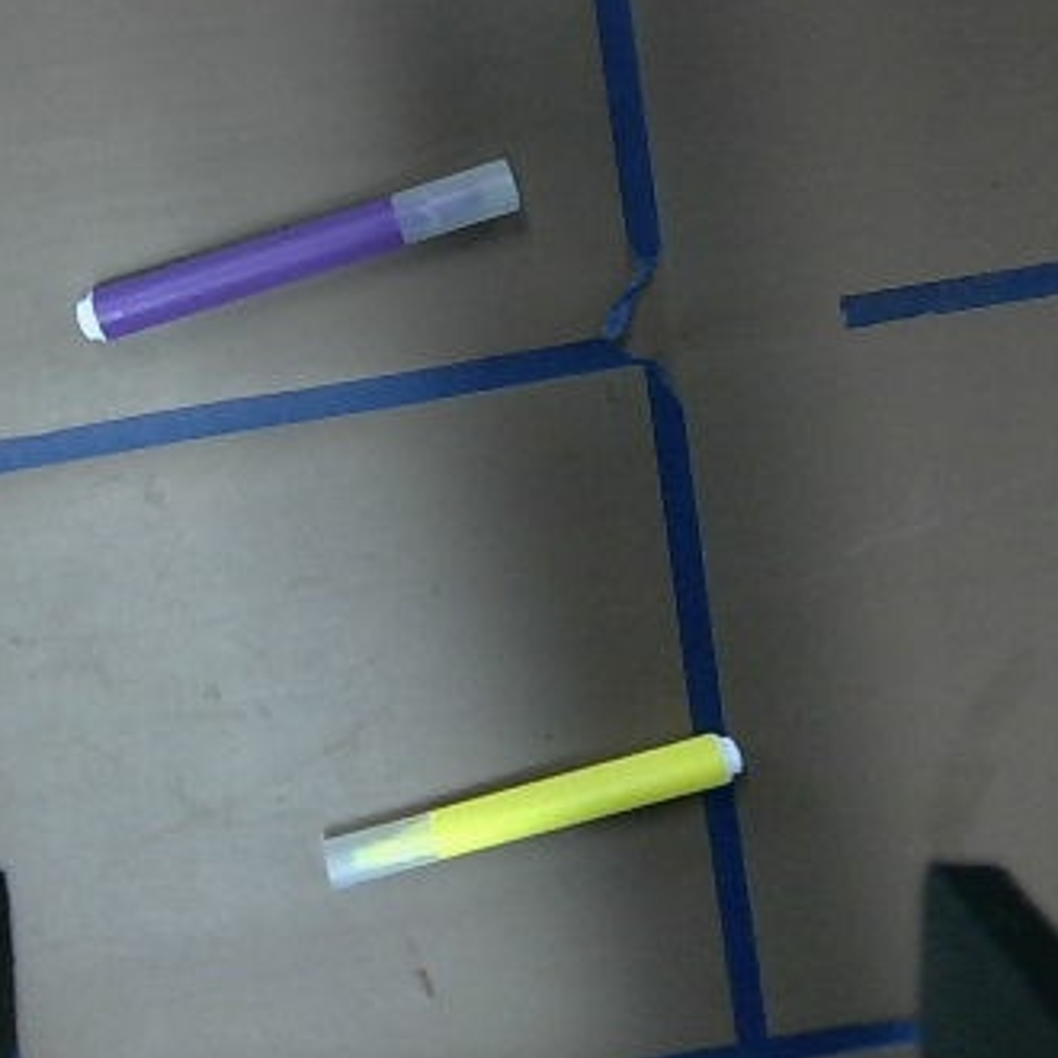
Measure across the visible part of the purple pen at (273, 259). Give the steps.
Real size ≈ 13.3 cm
Endpoints: (78, 320), (515, 184)
Size in the image = sqrt((515 - 78)^2 + (320 - 184)^2) = 458 px
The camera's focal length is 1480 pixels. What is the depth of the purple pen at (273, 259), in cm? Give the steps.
Distance from the camera = focal length * real size / size in the image = 1480 * 13.3 / 458 = 43.0 cm
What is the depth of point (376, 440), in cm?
44.9
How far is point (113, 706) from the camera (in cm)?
46.1
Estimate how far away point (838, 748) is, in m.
0.468
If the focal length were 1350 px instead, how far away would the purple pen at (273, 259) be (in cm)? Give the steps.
Distance from the camera = focal length * real size / size in the image = 1350 * 13.3 / 458 = 39.2 cm
